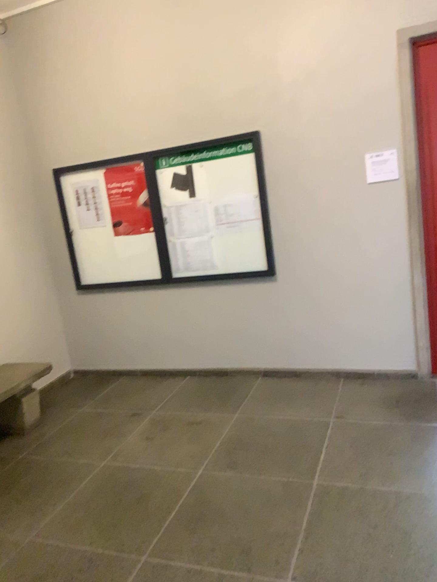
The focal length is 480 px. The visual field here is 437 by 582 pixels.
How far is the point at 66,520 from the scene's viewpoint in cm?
256

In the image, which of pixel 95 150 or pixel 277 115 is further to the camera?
pixel 95 150

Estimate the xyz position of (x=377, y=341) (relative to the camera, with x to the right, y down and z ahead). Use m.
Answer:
(1.24, 0.44, 3.73)

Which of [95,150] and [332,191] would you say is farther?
[95,150]

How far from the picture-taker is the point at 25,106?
431cm

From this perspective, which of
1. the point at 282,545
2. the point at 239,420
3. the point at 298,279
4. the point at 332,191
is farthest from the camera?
the point at 298,279

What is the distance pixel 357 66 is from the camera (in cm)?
335

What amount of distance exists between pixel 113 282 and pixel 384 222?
7.83ft

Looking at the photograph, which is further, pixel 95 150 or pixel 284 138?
pixel 95 150

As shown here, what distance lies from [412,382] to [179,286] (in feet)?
6.59

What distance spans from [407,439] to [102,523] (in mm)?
1796

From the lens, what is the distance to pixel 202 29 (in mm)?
3691

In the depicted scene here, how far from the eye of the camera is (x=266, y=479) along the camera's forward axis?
2.66 m

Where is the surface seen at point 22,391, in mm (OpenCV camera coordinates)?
(-1446, 791, 3582)

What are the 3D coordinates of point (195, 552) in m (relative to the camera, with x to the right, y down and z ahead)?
(-0.10, 1.23, 2.21)

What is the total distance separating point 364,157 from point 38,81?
2.88 m

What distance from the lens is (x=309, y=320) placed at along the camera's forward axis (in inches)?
153

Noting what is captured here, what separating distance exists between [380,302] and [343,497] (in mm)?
1646

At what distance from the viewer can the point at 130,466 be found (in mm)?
3010

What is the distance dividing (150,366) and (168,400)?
68cm

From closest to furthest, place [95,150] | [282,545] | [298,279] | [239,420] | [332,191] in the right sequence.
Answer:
[282,545] → [239,420] → [332,191] → [298,279] → [95,150]

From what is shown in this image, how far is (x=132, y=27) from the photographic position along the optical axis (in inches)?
153

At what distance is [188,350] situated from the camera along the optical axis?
431cm
